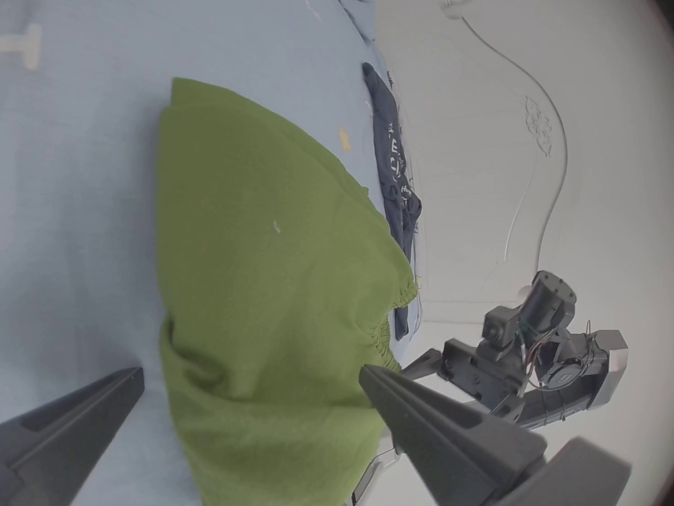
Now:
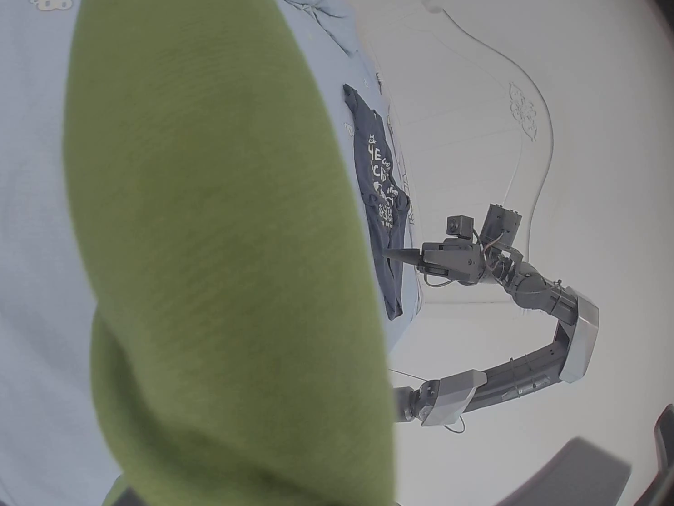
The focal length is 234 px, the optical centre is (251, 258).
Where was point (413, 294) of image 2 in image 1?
[415, 311]
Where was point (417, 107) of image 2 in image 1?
[429, 110]
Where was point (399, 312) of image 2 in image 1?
[406, 332]
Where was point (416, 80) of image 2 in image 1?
[429, 83]
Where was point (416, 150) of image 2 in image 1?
[426, 154]
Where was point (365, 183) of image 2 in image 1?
[385, 171]
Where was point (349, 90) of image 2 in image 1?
[369, 68]
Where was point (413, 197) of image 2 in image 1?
[419, 205]
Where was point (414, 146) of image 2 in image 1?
[423, 150]
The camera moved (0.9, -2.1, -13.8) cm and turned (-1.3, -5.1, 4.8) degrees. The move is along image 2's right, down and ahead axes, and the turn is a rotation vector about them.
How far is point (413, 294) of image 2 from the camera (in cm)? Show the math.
Same point in image 1: (415, 311)
Lens distortion: too large to triangulate
Estimated depth ≈ 77.2 cm
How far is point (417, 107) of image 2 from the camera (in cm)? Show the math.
Same point in image 1: (429, 110)
Lens distortion: too large to triangulate
Estimated depth ≈ 73.1 cm
